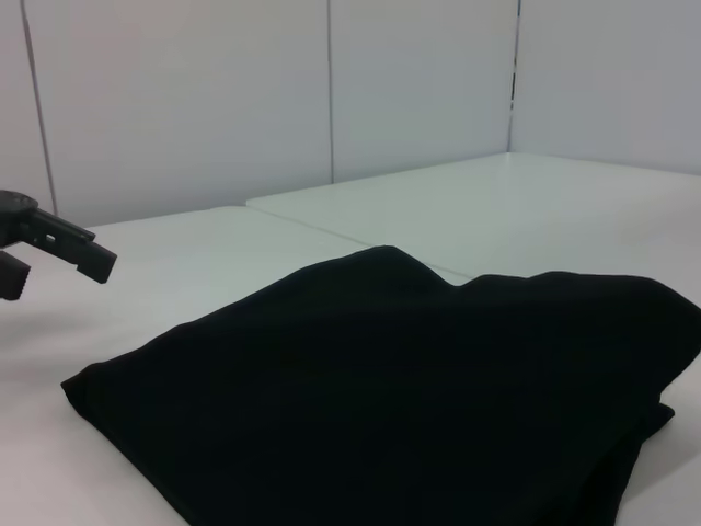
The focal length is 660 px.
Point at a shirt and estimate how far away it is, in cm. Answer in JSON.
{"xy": [416, 384], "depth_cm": 37.9}
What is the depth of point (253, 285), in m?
0.58
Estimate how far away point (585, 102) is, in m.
1.13
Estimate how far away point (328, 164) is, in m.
1.03
